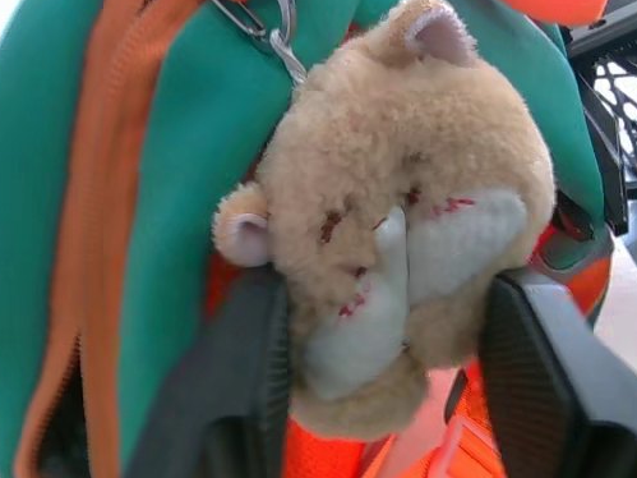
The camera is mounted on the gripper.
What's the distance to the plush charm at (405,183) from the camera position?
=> Approximately 8.2 centimeters.
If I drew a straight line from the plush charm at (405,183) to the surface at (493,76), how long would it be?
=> Approximately 2.4 centimeters.
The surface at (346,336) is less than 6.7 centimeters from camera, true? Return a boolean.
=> False
